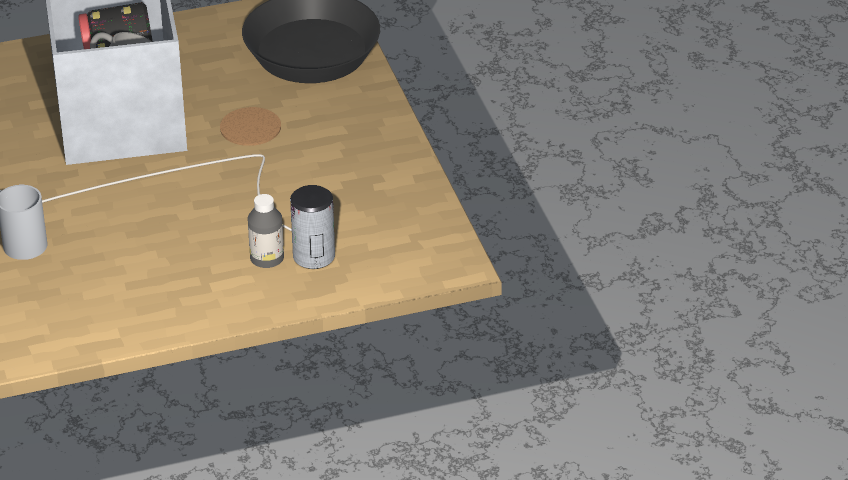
The point at (358,45) is how far from the coaster at (250,126)? No need to be exact. roughly 1 ft
The pan at (311,38) is how far from the bottle at (265,233)? No need to be exact. roughly 2 ft
The point at (311,198) is how far from the point at (283,385)? No need to be exact. roughly 4 ft
The point at (118,119) is how far from the point at (56,13)? No need to be exact. roughly 1 ft
The point at (603,234) is how far from the point at (243,134)? No need to be exact. roughly 5 ft
How far away does the pan at (311,38) sit from the point where this was shot? No need to be exact. roughly 14 ft
